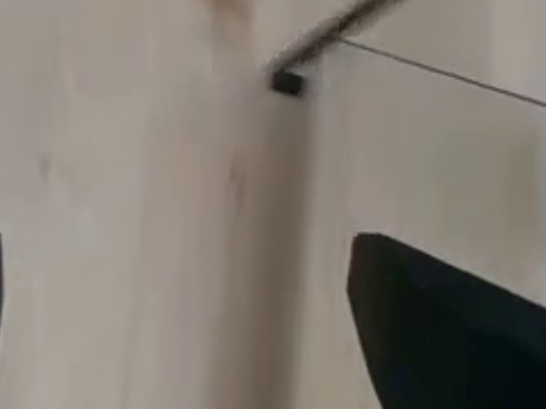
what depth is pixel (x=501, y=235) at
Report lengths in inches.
Roughly 13.5 inches
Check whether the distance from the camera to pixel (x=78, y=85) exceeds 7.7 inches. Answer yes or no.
Yes
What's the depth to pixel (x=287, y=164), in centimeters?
Roughly 35.6 centimeters
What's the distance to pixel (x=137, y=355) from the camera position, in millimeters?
Roughly 301 millimeters
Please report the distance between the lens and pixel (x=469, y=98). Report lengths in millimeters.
Roughly 353 millimeters
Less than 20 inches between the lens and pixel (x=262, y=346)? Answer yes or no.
Yes
